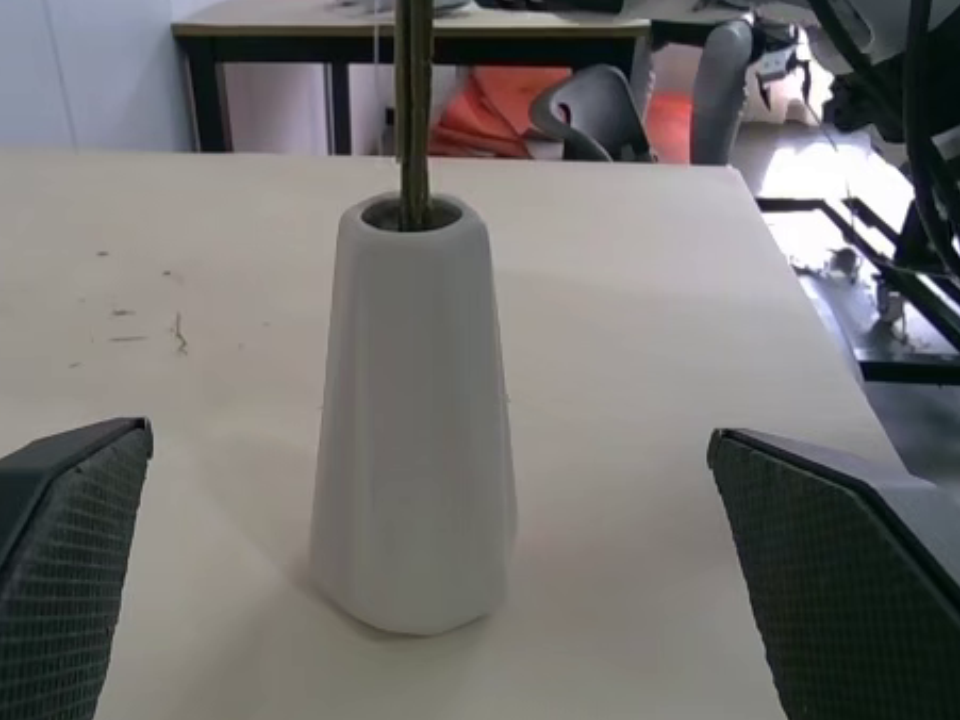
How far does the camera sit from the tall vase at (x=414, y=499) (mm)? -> 261
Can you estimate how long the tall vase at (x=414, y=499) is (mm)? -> 141
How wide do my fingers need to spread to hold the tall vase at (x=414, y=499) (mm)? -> 59
